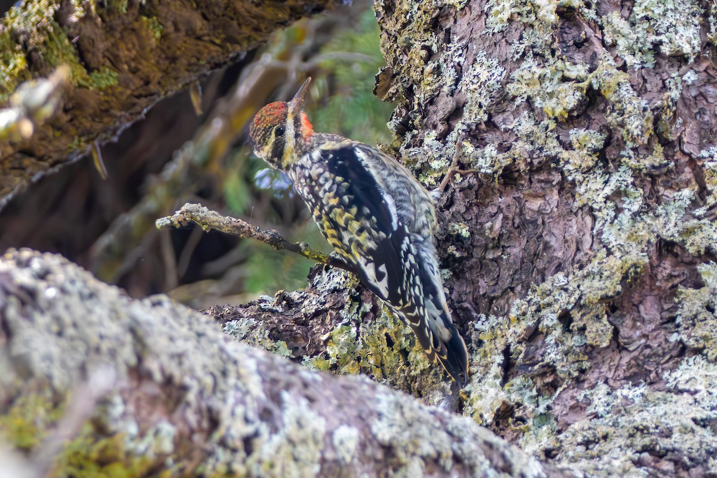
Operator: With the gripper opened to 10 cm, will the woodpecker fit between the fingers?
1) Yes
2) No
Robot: 1
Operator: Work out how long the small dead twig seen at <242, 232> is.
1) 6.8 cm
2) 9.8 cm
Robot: 2
